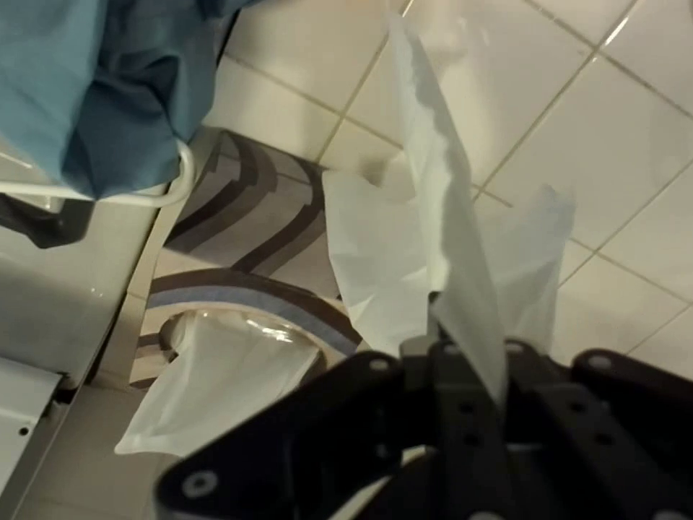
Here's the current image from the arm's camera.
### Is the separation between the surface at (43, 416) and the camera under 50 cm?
yes

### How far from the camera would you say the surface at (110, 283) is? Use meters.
0.443 m

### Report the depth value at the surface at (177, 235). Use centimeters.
26.0 cm

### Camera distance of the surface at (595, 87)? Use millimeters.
325 mm

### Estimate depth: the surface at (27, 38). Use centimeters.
22.9 cm

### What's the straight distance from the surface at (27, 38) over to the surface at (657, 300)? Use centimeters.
46.3 cm

